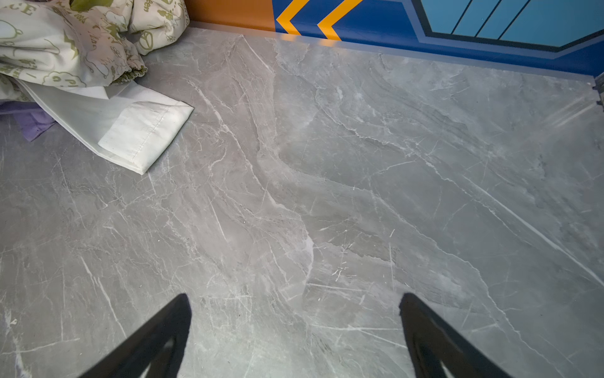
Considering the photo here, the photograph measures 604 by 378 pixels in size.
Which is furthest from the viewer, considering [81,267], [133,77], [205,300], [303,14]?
[303,14]

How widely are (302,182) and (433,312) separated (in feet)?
0.749

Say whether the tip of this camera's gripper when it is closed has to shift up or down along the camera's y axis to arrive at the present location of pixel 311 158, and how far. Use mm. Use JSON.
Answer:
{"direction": "up", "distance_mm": 84}

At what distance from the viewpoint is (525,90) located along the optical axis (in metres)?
0.331

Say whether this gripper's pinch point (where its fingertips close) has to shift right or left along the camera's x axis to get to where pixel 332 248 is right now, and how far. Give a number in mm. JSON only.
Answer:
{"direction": "right", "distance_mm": 48}

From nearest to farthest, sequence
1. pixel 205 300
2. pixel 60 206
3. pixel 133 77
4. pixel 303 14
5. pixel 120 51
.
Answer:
pixel 205 300, pixel 60 206, pixel 120 51, pixel 133 77, pixel 303 14

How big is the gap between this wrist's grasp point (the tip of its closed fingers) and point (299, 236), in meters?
0.178

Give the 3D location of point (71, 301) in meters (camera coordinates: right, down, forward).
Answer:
(-0.273, 0.136, 0.259)

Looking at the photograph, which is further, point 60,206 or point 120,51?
point 120,51

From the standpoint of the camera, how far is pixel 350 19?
0.385 m

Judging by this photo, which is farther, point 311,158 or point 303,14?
point 303,14

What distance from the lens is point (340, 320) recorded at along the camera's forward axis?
9.32 inches

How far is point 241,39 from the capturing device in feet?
1.340

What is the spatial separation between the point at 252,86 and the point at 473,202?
36.4cm

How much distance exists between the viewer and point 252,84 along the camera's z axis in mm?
366

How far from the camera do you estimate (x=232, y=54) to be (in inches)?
15.50

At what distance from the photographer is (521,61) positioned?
1.201ft

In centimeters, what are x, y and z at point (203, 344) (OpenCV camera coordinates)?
(-10.2, 16.8, 23.6)

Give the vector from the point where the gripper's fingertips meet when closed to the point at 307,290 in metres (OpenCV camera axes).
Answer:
(0.016, 0.068, 0.155)

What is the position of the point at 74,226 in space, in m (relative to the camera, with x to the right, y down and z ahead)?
(-0.305, 0.057, 0.293)

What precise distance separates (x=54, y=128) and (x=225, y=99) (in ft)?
0.955

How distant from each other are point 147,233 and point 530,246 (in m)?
0.480

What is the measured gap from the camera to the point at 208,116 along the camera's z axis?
347mm

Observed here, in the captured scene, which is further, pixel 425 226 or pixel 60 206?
pixel 60 206

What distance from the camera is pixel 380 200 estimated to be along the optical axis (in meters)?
0.283

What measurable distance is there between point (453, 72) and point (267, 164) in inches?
13.41

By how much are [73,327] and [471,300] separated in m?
0.459
